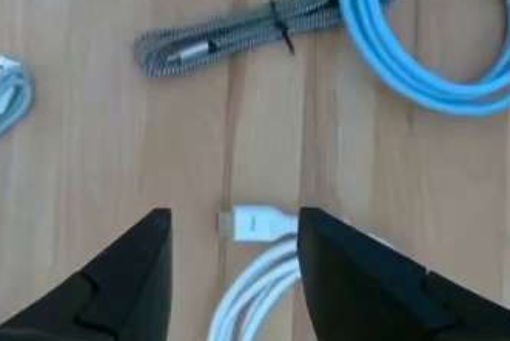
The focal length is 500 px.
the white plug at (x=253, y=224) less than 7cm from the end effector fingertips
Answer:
Nope
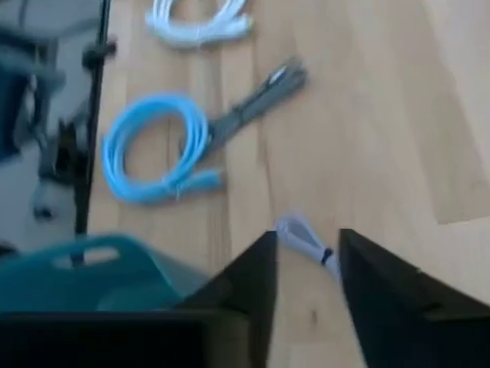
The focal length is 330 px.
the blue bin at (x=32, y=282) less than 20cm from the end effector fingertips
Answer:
Nope
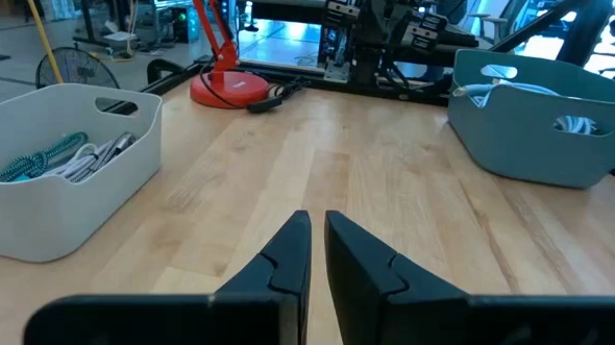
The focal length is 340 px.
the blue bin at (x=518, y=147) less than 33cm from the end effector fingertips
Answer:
Nope
